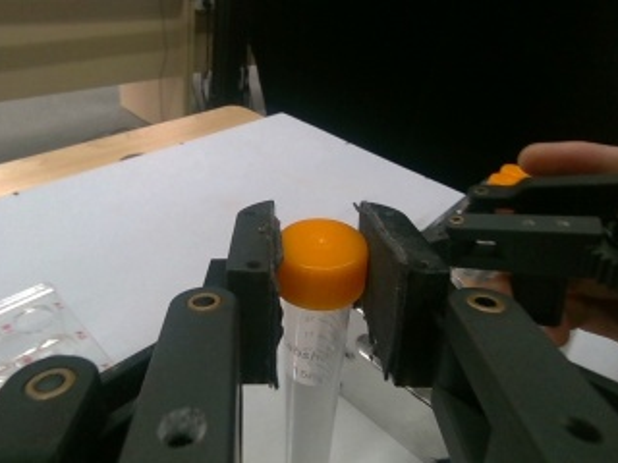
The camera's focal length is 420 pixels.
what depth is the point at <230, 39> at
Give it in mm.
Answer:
1468 mm.
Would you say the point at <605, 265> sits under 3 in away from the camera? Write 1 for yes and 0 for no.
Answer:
0
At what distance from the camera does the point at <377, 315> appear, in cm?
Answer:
8.9 cm.
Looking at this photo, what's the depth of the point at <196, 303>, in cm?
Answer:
7.2 cm.
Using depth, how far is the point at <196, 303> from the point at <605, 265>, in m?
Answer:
0.139 m.
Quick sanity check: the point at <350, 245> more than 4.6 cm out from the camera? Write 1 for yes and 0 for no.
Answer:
1
